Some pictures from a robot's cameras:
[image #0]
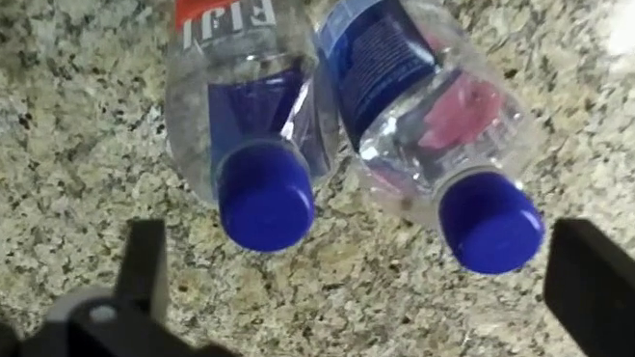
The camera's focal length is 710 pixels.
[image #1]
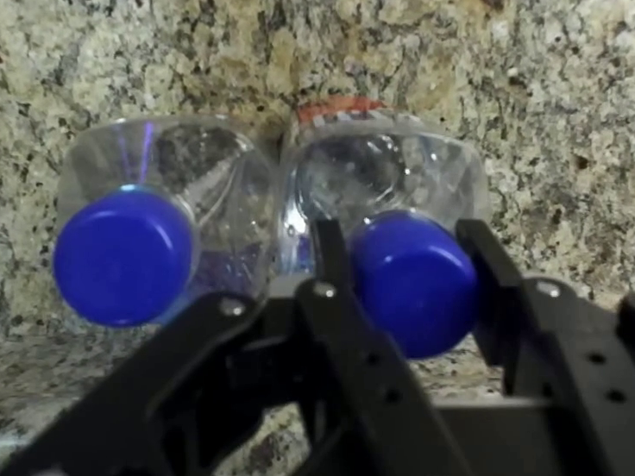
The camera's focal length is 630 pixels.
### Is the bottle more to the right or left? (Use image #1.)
left

